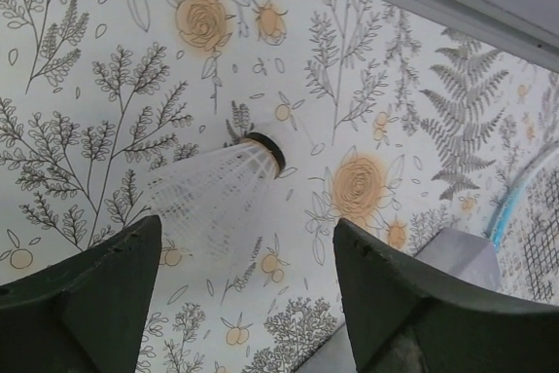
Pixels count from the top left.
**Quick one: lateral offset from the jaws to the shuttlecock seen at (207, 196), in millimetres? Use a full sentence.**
To be in line with the shuttlecock seen at (207, 196), the fingertips should slide 21 mm left.

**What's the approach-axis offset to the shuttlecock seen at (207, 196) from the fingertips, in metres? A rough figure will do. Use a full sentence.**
Along the tool axis, the shuttlecock seen at (207, 196) sits beyond the tool tip by 0.04 m.

